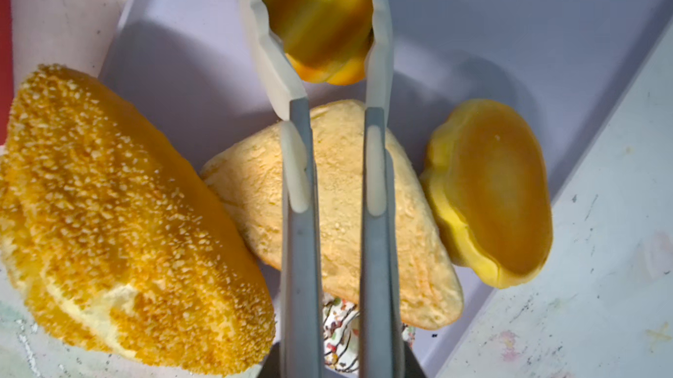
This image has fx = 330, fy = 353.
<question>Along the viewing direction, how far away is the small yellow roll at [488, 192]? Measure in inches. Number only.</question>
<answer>6.6</answer>
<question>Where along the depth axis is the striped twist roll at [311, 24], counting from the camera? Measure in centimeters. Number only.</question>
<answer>13.8</answer>
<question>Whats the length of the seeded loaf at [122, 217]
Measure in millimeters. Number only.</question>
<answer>151</answer>
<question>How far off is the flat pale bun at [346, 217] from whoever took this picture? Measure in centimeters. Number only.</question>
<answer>16.6</answer>
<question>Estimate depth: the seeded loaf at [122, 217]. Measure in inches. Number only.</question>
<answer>5.4</answer>
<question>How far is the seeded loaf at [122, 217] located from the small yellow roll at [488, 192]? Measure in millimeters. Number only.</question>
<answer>169</answer>
